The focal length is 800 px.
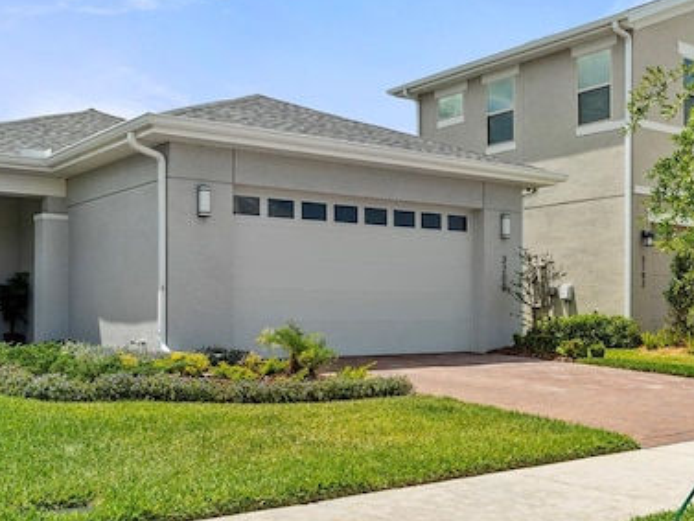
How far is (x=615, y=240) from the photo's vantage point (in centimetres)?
1681

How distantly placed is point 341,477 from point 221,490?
88cm

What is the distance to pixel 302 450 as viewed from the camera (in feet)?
21.3

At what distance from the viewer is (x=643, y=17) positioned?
54.1ft

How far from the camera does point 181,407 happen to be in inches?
327

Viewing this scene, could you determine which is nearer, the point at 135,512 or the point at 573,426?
the point at 135,512

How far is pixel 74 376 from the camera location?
9.53m

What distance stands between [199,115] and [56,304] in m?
5.00

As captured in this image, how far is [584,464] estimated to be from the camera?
6.48 metres

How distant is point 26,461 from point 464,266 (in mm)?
10700

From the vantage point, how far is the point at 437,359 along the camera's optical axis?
13848 millimetres

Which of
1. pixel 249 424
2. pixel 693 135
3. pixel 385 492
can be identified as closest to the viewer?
pixel 693 135

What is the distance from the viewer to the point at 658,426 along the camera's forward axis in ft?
27.3

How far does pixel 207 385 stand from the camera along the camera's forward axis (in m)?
9.07

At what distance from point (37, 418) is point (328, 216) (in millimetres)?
6965

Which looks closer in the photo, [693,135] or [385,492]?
[693,135]

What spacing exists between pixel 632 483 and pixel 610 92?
12458mm

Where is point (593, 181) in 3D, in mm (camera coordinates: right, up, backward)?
(5203, 1657, -17210)

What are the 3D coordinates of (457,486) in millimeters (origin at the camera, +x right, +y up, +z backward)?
(778, -1597, -5599)

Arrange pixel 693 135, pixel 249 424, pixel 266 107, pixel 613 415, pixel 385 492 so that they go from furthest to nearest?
pixel 266 107
pixel 613 415
pixel 249 424
pixel 385 492
pixel 693 135

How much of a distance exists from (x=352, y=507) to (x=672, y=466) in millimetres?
2971

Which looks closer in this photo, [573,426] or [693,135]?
[693,135]

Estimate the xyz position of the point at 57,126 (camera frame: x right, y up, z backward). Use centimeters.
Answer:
(-590, 273, -1650)
